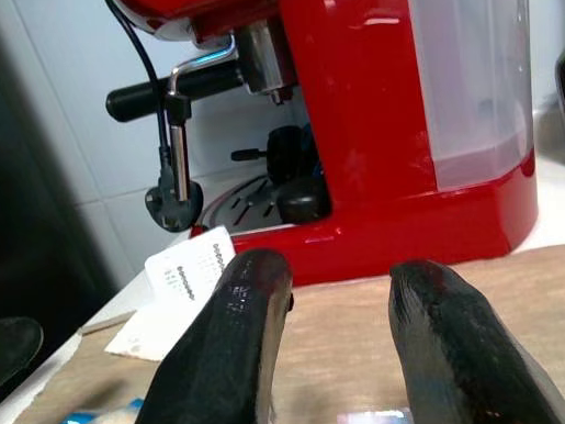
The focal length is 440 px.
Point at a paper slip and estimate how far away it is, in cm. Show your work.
Location: (183, 274)
Endpoints: (132, 356), (205, 232)
Apparent span = √((205 − 132)² + (356 − 232)²) = 144 px
Real span ≈ 9.5 cm
Depth = focal length × real span / apparent span = 440 × 9.5 / 144 = 29.0 cm
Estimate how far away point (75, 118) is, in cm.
57.2
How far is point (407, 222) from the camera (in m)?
0.281
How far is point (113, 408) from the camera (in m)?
0.237
